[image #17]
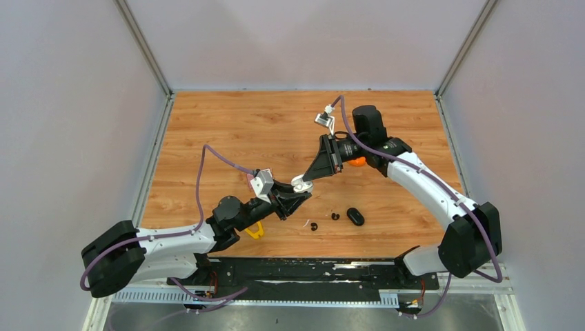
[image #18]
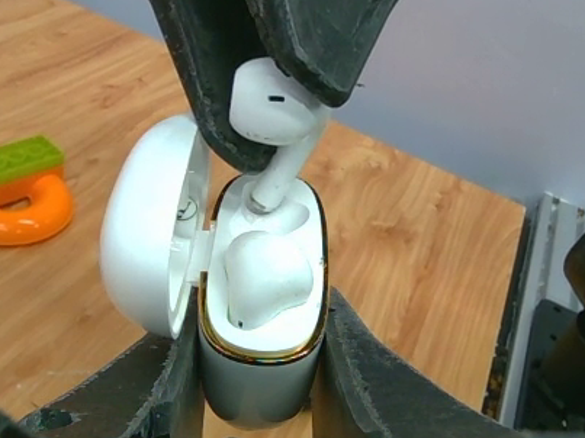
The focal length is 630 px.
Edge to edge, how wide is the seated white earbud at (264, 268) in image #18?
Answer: 0.6 inches.
